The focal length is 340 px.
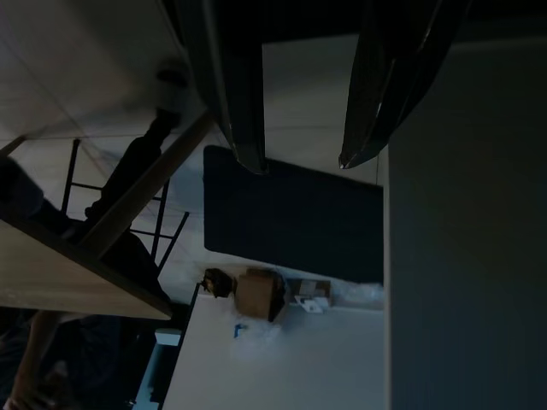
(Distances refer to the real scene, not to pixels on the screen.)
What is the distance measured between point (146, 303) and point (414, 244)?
0.421m

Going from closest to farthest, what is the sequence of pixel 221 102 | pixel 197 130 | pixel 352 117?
pixel 221 102 < pixel 352 117 < pixel 197 130

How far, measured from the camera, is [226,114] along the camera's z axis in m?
0.075

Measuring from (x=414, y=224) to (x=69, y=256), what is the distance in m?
0.456

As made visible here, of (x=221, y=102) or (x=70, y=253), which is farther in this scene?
(x=70, y=253)

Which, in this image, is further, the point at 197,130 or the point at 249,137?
the point at 197,130

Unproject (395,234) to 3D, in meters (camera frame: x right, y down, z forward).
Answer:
(0.168, 0.035, 0.476)

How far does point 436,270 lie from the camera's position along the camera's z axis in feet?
1.429

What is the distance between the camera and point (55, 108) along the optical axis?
45.41 inches

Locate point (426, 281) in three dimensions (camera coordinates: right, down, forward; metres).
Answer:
(0.192, 0.091, 0.430)

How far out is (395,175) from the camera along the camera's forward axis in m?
0.530

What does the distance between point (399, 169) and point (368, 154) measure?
47.5 cm

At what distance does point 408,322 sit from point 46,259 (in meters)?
0.461

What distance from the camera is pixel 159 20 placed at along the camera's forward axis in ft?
2.767

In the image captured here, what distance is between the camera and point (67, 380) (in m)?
1.071

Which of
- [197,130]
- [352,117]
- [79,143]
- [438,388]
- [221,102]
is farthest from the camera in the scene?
[79,143]

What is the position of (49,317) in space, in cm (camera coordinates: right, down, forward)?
(-66.6, 32.2, 101.7)

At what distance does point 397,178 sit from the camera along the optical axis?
0.527 m

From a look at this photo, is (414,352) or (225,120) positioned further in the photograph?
(414,352)

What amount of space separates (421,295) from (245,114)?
1.361 feet

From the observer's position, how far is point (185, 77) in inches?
38.01

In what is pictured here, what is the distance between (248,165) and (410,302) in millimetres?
387

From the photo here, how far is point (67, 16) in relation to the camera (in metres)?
0.870
